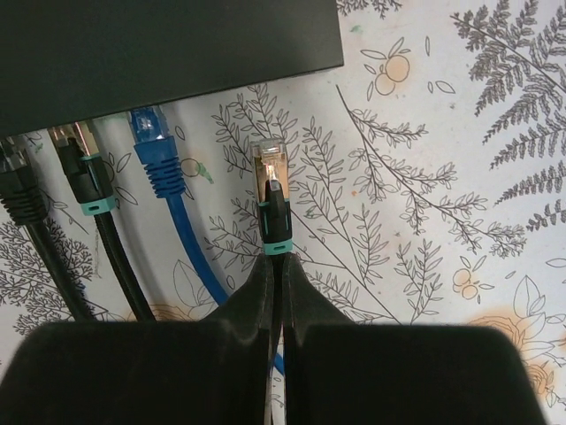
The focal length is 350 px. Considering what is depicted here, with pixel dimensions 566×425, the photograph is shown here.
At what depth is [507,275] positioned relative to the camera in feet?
0.570

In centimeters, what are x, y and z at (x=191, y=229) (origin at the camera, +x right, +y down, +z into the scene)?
(-3.8, 0.6, 14.4)

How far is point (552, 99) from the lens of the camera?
14.6 centimetres

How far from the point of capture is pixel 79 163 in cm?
12.4

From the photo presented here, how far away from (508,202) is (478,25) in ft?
0.257

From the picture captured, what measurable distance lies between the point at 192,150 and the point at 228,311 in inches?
3.22

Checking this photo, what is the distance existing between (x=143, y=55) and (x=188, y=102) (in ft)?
0.099

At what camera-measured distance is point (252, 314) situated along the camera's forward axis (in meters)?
0.082

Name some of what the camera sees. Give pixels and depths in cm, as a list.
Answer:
- plugged-in blue plug (152, 142): 12.6 cm

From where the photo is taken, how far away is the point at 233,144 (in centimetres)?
14.5

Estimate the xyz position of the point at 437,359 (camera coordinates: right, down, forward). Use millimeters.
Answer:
(14, 13, 32)

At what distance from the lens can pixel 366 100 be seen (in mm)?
142

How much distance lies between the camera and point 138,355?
3.3cm

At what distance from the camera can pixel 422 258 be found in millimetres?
167

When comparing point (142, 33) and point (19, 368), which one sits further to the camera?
point (142, 33)

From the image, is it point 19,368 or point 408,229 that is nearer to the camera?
point 19,368

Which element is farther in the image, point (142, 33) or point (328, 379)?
point (142, 33)

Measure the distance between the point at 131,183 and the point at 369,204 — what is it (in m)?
0.104
